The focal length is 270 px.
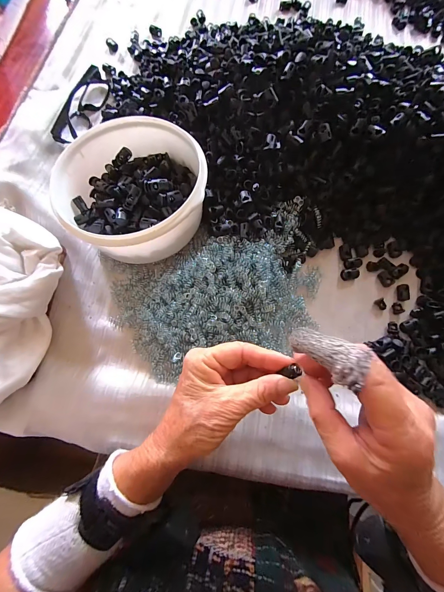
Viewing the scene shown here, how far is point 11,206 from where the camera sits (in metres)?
0.339

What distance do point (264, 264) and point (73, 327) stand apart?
0.234m

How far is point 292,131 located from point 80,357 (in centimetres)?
35.0

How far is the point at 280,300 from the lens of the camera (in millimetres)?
316

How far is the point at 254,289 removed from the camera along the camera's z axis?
300 mm

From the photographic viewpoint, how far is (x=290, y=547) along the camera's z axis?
0.289 m

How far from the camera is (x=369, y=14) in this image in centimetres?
47.5

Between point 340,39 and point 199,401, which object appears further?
point 340,39

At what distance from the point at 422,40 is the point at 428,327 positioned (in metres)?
0.514

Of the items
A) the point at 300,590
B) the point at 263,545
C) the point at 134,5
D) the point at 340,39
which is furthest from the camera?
the point at 134,5

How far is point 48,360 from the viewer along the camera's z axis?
0.962ft

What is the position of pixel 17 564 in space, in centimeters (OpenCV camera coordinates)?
(-15.5, 20.3, 20.3)

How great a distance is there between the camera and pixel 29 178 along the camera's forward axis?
34.8 centimetres

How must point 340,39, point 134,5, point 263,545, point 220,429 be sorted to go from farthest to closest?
point 134,5
point 340,39
point 263,545
point 220,429

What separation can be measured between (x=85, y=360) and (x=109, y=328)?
0.042 m

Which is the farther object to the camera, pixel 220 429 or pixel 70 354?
pixel 70 354

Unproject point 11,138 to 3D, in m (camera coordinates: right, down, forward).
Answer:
(-0.302, -0.225, 0.375)

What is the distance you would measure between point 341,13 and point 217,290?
0.579m

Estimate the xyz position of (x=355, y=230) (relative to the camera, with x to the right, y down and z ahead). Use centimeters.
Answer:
(17.2, -8.4, 34.5)

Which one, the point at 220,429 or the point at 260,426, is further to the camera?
the point at 260,426

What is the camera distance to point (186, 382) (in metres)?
0.214

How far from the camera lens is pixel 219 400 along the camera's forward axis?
0.206 m

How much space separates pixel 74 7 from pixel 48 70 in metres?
0.157
